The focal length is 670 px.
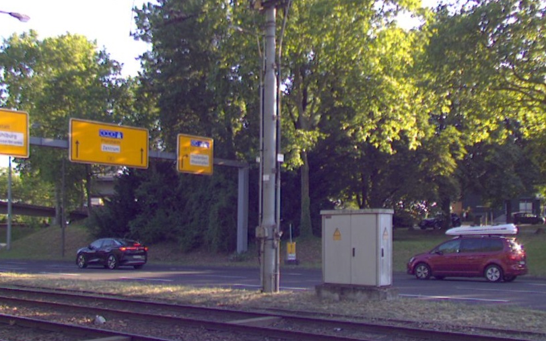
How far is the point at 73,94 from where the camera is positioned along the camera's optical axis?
5284cm

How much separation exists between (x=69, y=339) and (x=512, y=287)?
52.6 feet

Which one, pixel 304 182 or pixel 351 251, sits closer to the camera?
pixel 351 251

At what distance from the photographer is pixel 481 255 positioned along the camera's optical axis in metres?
23.8

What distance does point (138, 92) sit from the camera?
174 ft

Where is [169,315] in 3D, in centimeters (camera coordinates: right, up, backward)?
(-208, -285, -1330)

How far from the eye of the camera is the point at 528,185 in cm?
6590

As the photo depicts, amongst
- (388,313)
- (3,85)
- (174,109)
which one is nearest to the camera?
(388,313)

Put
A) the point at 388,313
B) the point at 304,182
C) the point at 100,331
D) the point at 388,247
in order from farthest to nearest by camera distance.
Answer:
1. the point at 304,182
2. the point at 388,247
3. the point at 388,313
4. the point at 100,331

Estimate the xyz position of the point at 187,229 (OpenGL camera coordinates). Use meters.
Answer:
(-5.81, -3.92, -45.42)

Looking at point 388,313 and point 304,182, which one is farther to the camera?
point 304,182

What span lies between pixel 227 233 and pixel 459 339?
33127 mm

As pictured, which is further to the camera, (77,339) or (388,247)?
(388,247)

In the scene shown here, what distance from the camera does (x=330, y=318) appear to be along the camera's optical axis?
39.2 feet

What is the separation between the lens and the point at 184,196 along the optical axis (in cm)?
4827

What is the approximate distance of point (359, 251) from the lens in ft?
42.8

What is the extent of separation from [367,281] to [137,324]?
443cm

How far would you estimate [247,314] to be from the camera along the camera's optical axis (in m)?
12.3

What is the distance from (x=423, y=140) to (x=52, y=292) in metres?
29.8

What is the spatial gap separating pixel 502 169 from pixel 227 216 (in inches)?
963

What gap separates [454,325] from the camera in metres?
10.5

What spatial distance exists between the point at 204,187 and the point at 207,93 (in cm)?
675

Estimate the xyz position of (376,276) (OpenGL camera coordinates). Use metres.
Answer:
(1.97, -1.99, -12.80)
